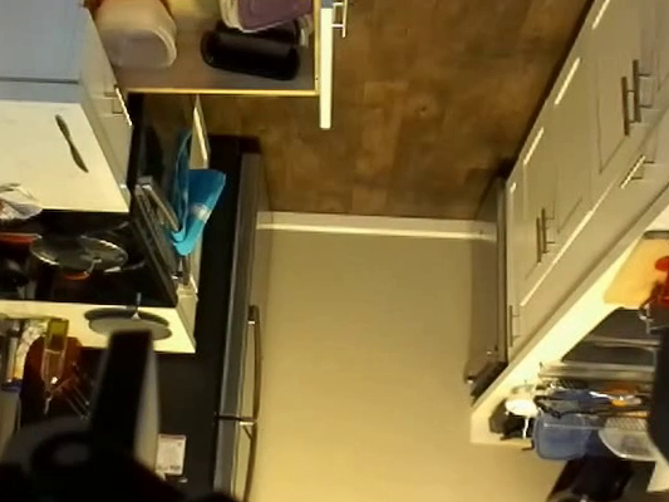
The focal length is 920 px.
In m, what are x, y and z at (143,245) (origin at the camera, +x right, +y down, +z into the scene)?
(-0.545, -0.016, 2.585)

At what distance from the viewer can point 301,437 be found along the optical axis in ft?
14.944

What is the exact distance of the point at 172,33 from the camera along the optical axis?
2.308 metres

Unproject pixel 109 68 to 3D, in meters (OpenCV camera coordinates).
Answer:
(-0.531, -0.431, 2.143)

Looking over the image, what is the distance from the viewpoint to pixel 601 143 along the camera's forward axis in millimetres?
2892

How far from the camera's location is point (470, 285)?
4.996 metres

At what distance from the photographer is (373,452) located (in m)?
4.556

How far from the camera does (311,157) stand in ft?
15.164

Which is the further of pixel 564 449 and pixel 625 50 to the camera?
pixel 564 449

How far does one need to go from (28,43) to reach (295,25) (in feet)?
2.467

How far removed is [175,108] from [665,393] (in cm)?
287.7

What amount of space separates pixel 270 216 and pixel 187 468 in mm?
1755

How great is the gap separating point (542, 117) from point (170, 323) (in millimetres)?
1801

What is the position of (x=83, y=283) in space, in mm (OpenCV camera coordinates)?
(-815, 104, 2918)

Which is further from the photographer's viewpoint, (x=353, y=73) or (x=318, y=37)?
(x=353, y=73)

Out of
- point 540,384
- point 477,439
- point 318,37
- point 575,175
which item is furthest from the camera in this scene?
point 477,439

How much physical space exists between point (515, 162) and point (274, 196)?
1.301 m

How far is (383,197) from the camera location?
198.78 inches

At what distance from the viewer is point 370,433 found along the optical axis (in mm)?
4596

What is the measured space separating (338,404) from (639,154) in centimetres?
251.1

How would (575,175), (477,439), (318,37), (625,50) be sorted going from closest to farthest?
1. (318,37)
2. (625,50)
3. (575,175)
4. (477,439)

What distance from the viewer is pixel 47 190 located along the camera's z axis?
2.161 metres

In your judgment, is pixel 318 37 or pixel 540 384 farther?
pixel 540 384
